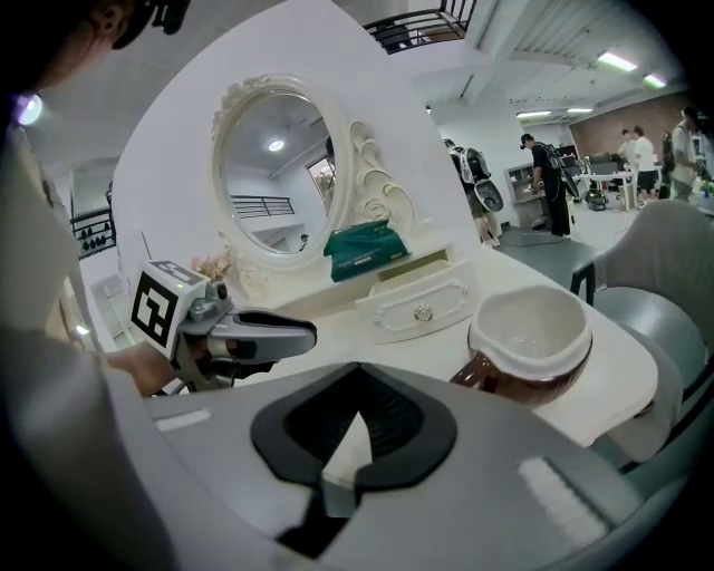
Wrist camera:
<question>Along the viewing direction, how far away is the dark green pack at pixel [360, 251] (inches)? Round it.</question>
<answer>I'd estimate 12 in.</answer>
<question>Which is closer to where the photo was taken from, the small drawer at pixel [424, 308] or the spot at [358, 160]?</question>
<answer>That's the small drawer at pixel [424, 308].</answer>
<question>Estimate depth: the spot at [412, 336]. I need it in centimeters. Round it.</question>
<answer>It's 22 cm away.</answer>
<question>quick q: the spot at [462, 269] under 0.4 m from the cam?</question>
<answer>yes</answer>
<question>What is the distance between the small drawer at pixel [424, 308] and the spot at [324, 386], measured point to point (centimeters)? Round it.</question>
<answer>Approximately 16 cm.</answer>
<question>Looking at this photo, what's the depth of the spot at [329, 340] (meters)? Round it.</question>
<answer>It's 0.32 m away.</answer>
